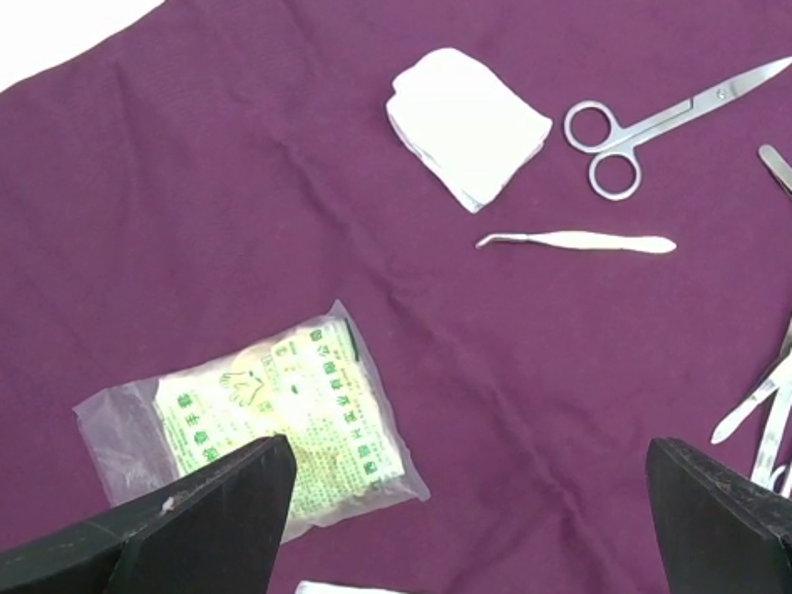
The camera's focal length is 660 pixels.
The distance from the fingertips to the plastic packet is 149 millimeters.
